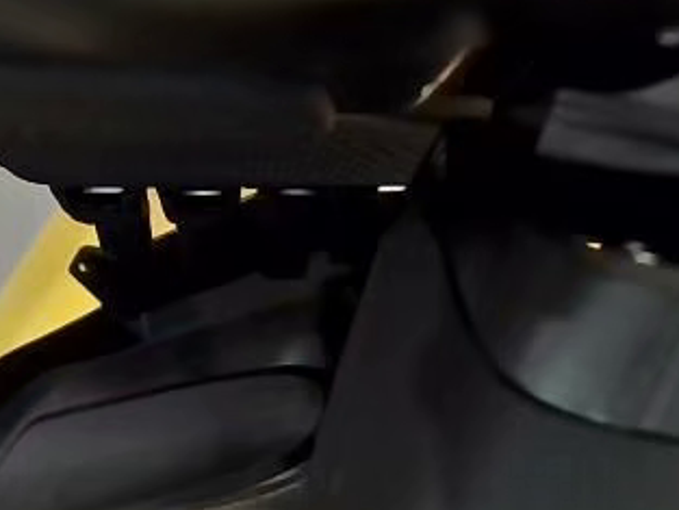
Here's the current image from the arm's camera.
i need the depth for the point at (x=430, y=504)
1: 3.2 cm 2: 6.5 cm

2

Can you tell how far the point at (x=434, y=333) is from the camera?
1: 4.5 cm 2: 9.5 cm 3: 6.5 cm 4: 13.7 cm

3

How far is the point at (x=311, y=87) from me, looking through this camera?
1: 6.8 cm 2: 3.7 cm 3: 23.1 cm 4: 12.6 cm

1

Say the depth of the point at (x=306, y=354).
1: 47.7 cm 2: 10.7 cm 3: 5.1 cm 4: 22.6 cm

2

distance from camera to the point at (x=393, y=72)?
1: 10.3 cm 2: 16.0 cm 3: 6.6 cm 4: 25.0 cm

3

